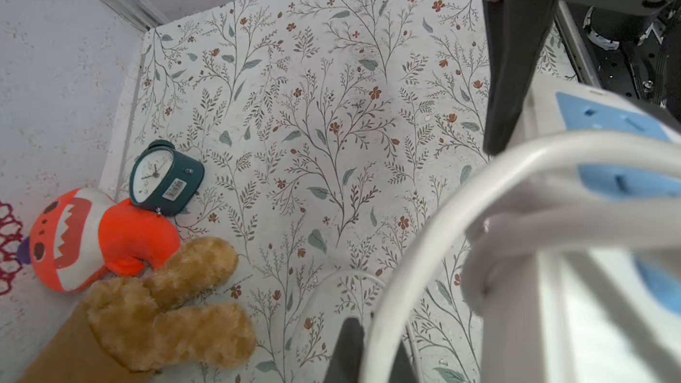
If the image is read out row by row starting from the top, is the alarm clock reached after the brown plush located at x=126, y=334?
a: no b: yes
=> a
Would a person facing the camera need to reach to their left to get the alarm clock?
a: yes b: no
=> b
Which vertical line of a 3x3 composition grid lies closer to the brown plush: left or right?
a: left b: right
=> a
If the image is revealed gradually from the bottom up, which of the brown plush or the alarm clock appears first?
a: the brown plush b: the alarm clock
=> a
A hand reaching in from which edge of the photo is less likely to knock the alarm clock, left or right?
a: left b: right
=> b
